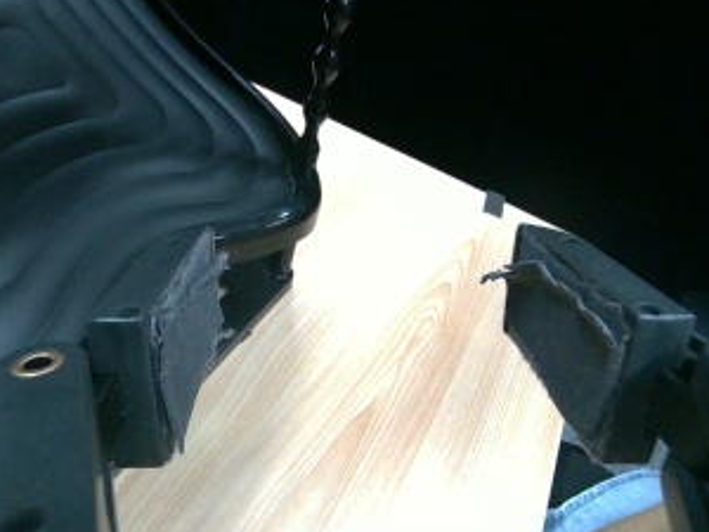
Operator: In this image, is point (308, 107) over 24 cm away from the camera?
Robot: Yep.
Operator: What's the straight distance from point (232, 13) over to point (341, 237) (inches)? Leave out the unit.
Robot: 47.1
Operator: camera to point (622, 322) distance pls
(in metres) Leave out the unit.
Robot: 0.076
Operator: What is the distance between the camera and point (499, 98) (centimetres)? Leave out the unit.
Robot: 116.4
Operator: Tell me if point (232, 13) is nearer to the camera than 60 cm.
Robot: Nope.
